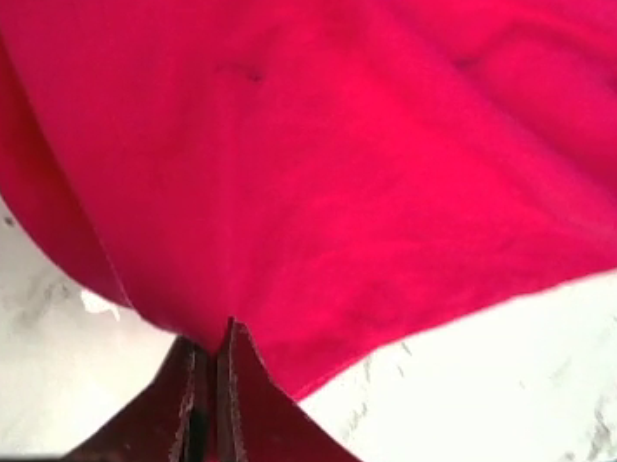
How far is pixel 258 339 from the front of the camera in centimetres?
19.2

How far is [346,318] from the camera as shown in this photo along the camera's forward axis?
0.21 meters

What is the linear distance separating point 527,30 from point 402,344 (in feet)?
0.36

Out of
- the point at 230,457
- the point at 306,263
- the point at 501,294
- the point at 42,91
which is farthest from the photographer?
the point at 501,294

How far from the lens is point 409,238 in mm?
214

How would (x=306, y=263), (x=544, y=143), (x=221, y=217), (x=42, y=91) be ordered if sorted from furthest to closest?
(x=544, y=143) → (x=306, y=263) → (x=221, y=217) → (x=42, y=91)

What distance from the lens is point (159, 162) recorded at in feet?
0.52

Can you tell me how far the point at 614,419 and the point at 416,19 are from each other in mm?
265

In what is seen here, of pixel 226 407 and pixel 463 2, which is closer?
pixel 226 407

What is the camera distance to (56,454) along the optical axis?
0.19 metres

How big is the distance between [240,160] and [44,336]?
0.07m

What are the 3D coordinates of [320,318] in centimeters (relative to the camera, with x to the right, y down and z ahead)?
(0.3, 2.6, 20.4)

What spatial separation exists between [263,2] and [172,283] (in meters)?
0.07

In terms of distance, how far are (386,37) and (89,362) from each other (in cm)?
11.7

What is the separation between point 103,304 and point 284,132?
6.6 centimetres

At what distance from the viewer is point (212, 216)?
0.17 m

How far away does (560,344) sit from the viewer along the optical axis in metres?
0.30

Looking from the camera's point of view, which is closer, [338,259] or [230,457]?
[230,457]

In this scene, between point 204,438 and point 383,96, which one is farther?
point 383,96

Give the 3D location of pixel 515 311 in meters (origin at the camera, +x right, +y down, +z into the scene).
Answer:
(0.079, 0.032, 0.275)

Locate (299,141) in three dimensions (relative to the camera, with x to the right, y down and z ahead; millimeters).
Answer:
(-3, -24, 182)

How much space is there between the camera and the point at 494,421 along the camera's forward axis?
11.92 inches

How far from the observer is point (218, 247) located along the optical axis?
17.3 centimetres
